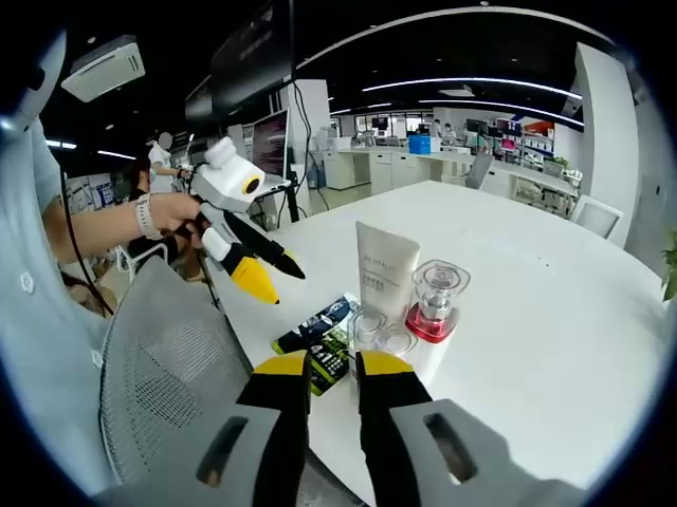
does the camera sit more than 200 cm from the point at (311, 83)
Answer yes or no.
Yes.
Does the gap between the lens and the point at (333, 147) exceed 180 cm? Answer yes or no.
Yes.
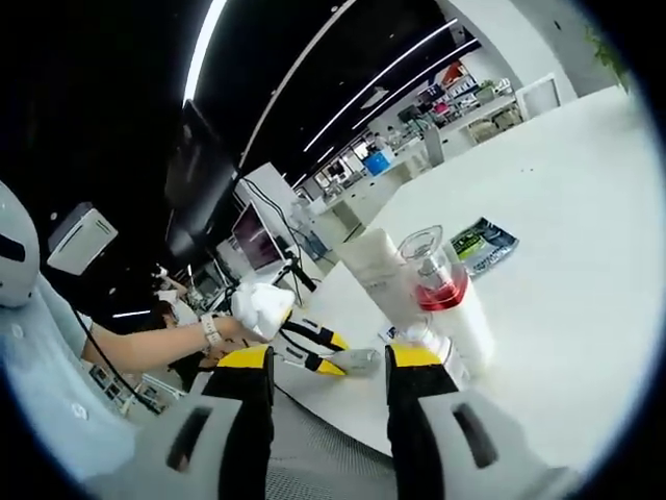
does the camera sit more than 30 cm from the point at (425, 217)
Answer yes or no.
Yes.
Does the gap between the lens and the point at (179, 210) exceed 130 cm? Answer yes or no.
No.
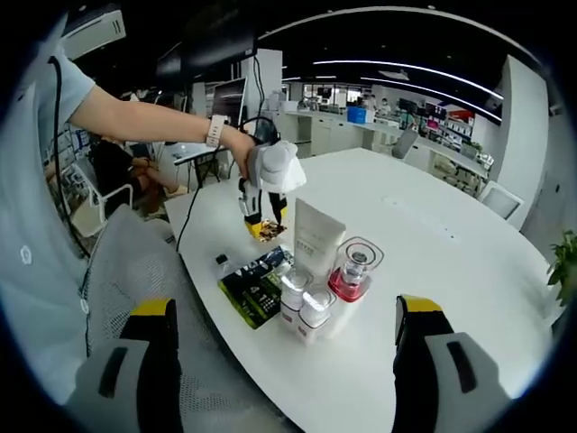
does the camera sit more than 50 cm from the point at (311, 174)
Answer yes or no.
Yes.
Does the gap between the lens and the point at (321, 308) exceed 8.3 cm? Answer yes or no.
Yes.
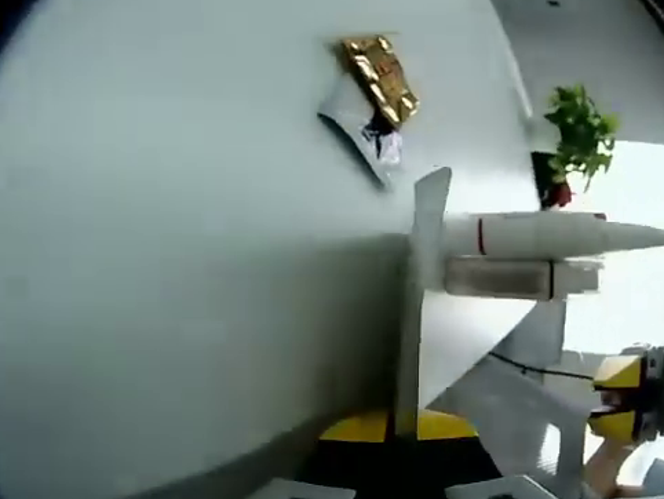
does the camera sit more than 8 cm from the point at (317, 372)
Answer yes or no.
Yes.
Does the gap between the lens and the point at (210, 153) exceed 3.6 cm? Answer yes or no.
Yes.
